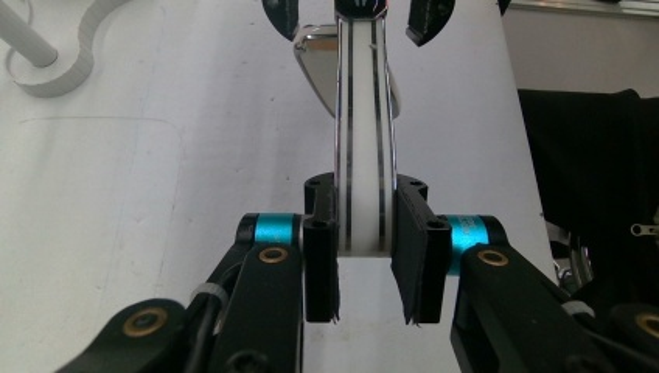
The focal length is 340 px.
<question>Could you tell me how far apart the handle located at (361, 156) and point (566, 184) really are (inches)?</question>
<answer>15.2 inches</answer>
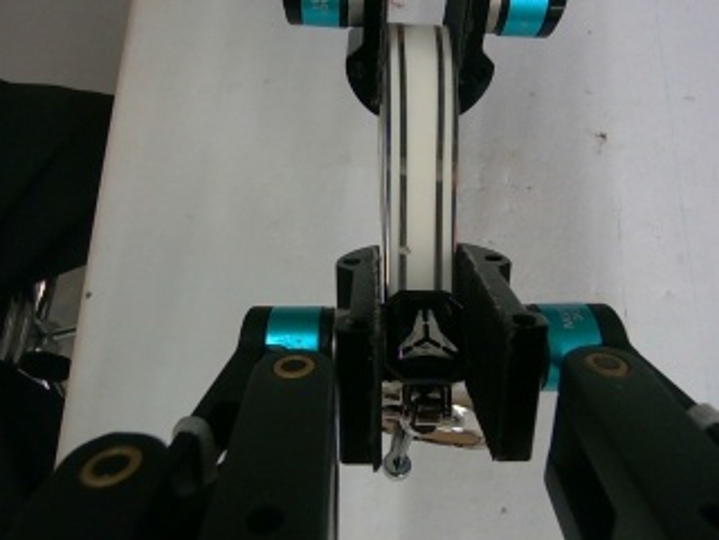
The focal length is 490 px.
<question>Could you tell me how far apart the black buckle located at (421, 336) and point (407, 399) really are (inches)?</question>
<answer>0.5 inches</answer>
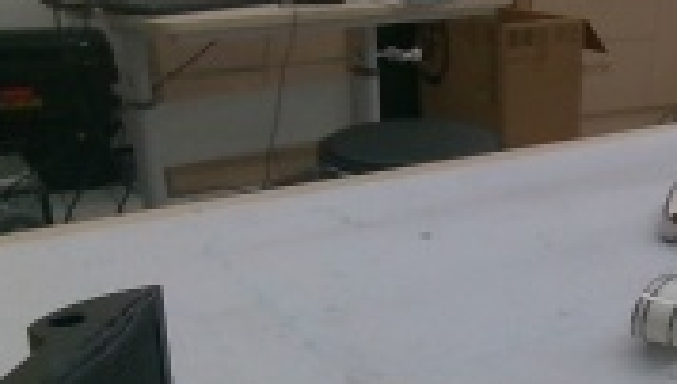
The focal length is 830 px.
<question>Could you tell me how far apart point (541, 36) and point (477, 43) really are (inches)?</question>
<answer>7.0 inches</answer>
